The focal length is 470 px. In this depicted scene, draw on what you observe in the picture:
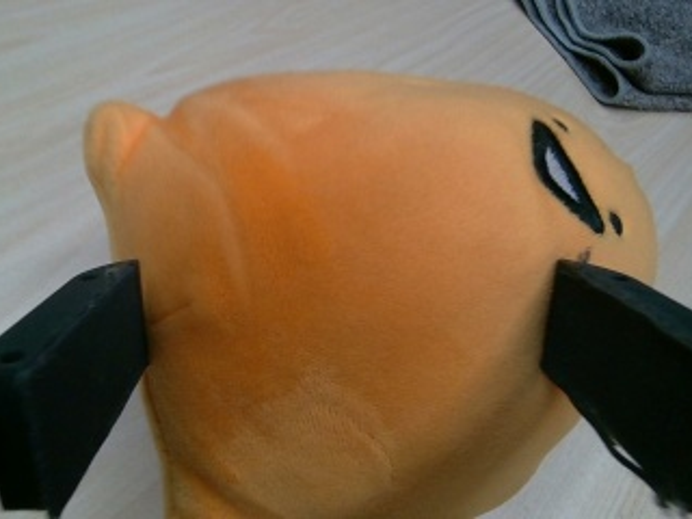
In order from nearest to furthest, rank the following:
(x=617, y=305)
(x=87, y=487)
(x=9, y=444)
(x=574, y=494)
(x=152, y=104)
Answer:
(x=9, y=444) < (x=617, y=305) < (x=87, y=487) < (x=574, y=494) < (x=152, y=104)

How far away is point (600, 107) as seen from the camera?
314 millimetres

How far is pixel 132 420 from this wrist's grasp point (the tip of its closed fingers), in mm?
92

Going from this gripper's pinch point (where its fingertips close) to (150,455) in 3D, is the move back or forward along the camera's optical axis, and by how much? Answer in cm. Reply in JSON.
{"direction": "forward", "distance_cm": 3.2}

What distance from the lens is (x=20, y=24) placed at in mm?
238

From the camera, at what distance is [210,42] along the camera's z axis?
10.40 inches

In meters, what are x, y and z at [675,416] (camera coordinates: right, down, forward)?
(0.045, 0.022, 0.068)

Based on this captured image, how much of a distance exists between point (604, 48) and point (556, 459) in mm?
272

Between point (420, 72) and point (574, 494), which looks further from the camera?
point (420, 72)

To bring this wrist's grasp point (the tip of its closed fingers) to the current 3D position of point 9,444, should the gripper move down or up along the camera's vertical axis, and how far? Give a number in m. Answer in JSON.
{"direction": "down", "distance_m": 0.016}

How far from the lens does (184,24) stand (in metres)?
0.268

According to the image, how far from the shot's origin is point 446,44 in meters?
0.316

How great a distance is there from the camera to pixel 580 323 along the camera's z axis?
0.294ft

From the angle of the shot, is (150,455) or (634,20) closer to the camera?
(150,455)

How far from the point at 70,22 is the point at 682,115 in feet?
1.268

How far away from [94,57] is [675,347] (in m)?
0.273

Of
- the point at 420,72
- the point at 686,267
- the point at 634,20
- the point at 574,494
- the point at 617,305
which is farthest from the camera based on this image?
the point at 634,20

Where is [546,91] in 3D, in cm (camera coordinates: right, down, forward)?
(12.7, -10.7, 31.1)

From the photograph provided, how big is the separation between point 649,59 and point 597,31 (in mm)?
52

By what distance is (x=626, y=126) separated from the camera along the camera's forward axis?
1.011 feet

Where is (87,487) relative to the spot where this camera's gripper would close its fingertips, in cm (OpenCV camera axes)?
(-7.9, 6.3, 2.3)

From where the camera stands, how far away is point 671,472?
0.068 m

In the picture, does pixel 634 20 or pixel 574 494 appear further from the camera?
pixel 634 20

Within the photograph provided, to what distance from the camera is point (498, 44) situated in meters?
0.330

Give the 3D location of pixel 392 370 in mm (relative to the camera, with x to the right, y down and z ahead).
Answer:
(9, 22, 94)

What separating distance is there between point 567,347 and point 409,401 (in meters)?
0.032

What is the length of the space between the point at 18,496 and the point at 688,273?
28.7 centimetres
